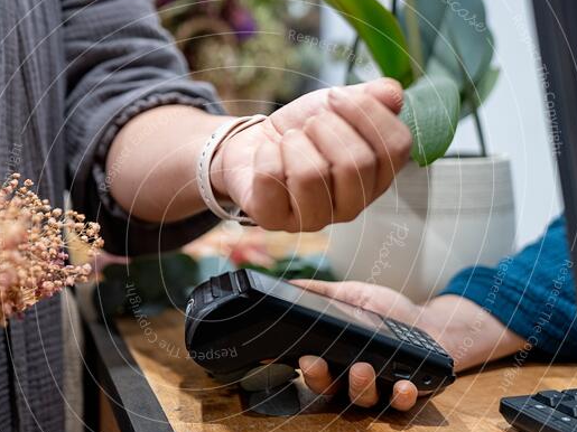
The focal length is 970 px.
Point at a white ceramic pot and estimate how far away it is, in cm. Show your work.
Location: (430, 227)
Edges: (334, 270), (511, 187)
Size in the image = sqrt((511 - 334)**2 + (270 - 187)**2) = 195 px
Physical size ~ 18.8 cm
Depth = focal length * physical size / size in the image = 970 * 18.8 / 195 = 93.5 cm
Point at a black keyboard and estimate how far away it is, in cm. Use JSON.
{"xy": [557, 420], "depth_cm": 78.8}
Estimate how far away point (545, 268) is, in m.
0.909
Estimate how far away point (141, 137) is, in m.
0.945
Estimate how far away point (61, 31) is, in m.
1.003
